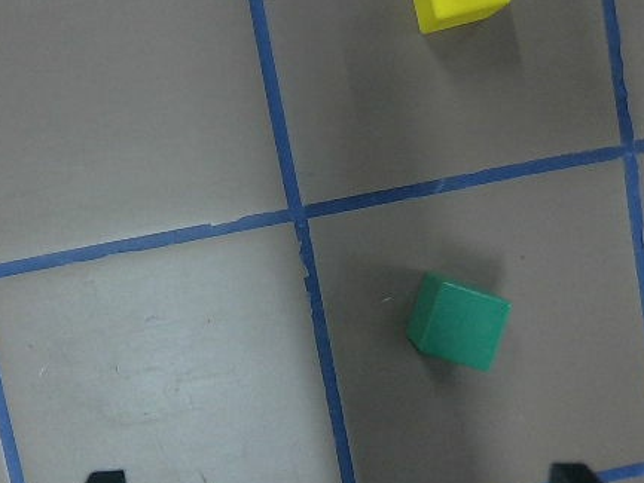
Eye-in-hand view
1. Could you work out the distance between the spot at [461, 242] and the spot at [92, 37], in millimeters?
298 mm
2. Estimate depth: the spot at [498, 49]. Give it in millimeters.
493 mm
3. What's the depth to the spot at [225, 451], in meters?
0.506 m
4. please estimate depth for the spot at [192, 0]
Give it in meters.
0.472 m
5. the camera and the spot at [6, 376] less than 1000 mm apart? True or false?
true
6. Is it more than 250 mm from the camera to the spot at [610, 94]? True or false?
true
